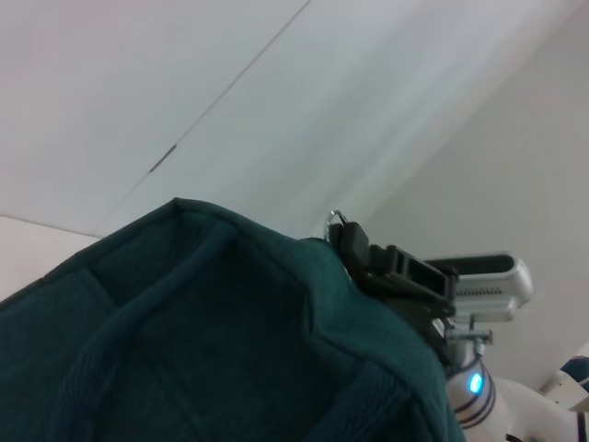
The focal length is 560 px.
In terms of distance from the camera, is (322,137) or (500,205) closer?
(322,137)

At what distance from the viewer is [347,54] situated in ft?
2.41

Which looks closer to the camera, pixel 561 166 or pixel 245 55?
pixel 245 55

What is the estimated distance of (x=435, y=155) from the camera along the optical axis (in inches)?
59.70

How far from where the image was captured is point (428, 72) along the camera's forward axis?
999 millimetres

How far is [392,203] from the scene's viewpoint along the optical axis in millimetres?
1528

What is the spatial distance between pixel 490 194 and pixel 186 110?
3.685ft

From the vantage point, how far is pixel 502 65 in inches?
52.29

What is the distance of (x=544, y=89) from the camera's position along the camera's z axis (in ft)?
4.87

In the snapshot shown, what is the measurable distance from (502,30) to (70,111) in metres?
0.94

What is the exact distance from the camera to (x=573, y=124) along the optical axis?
4.834 feet

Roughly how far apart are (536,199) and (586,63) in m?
0.38

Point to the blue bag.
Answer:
(213, 342)

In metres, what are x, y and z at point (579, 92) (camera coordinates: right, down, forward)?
(0.756, -0.341, 1.473)

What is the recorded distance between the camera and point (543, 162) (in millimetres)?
1482

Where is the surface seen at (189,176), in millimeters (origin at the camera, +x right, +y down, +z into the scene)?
(-121, -57, 681)

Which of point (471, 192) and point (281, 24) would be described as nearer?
point (281, 24)

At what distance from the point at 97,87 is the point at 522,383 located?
1.37 m
